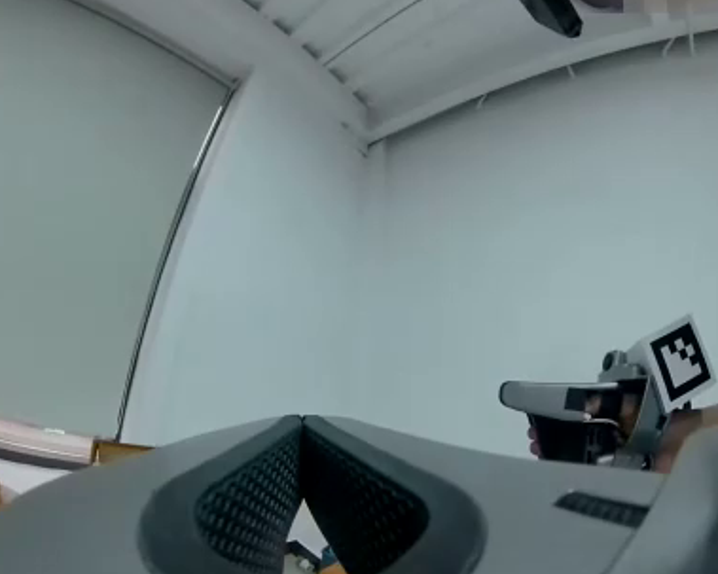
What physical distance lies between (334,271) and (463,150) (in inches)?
41.07

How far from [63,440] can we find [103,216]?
0.958m

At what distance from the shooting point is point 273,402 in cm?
123.6

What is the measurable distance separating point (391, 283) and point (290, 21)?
1.645m

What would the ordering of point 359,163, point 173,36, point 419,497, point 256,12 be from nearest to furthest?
point 419,497
point 173,36
point 256,12
point 359,163

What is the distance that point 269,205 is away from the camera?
4.229 ft

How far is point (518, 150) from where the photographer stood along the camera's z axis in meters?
1.368

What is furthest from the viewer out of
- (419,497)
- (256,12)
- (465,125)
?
(465,125)

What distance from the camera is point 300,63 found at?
4.534ft

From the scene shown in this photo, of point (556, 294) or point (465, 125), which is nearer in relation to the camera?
point (556, 294)

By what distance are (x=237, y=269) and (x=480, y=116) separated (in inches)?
64.78

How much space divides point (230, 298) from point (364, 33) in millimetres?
1648

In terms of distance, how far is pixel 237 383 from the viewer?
43.35 inches

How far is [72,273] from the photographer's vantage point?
0.742 meters

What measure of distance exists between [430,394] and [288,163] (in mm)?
1359

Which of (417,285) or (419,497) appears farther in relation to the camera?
(417,285)

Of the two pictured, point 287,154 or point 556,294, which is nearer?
point 556,294

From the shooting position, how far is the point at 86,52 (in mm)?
684

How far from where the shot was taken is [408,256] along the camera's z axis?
160.6cm

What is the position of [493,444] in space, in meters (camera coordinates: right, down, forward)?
(0.572, 0.641, 1.086)

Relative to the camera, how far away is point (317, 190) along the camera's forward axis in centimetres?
155.6

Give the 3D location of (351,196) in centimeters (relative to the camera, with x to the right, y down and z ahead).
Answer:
(-3.9, -58.9, 180.1)

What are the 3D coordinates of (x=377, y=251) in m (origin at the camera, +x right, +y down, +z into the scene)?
(0.117, -0.217, 1.727)
